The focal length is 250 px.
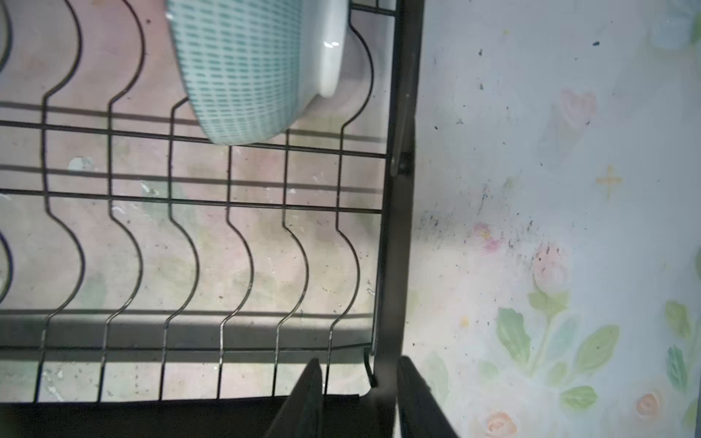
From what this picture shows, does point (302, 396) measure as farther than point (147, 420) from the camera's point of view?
No

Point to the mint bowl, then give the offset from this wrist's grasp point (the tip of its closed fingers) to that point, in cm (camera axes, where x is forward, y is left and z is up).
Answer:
(242, 68), offset (-0.2, 4.3, 10.7)

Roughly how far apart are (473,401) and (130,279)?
0.286 meters

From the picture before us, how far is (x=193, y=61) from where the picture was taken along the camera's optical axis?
0.280ft

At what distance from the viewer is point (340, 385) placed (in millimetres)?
197

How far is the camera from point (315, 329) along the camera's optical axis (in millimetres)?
191

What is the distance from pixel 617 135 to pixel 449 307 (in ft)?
0.681

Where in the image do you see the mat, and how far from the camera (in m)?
(531, 152), 0.210 m

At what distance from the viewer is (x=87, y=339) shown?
0.576ft

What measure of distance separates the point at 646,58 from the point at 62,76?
1.502 feet

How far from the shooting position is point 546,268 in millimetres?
215

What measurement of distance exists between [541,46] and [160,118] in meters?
0.302

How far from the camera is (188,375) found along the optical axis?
0.184 m

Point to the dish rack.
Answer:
(393, 264)

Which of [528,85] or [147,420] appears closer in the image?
[147,420]

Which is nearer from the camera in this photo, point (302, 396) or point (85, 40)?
point (302, 396)

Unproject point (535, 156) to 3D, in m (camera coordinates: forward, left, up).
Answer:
(0.210, -0.155, 0.057)

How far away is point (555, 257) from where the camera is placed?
0.709 feet

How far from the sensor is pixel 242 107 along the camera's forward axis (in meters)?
0.103

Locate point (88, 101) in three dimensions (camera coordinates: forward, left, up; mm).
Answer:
(166, 179, 79)
